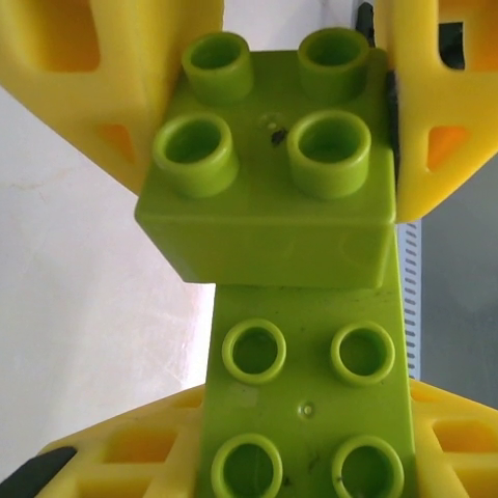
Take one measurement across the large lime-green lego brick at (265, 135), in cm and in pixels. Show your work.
Actual size ≈ 3.4 cm
Endpoints: (265, 52), (265, 284)
Size in the image = 284 − 52 = 232 px
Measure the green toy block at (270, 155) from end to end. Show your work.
Actual size ≈ 3.0 cm
Endpoints: (153, 152), (392, 159)
Size in the image = √((392 − 153)² + (159 − 152)²) = 239 px
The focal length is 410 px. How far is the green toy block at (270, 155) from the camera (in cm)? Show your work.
Distance = focal length × actual size / size in the image = 410 × 3.0 / 239 = 5.1 cm
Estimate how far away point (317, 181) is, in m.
0.047
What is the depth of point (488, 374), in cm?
49.4
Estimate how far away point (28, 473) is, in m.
0.055
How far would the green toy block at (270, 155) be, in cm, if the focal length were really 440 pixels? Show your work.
Distance = focal length × actual size / size in the image = 440 × 3.0 / 239 = 5.5 cm
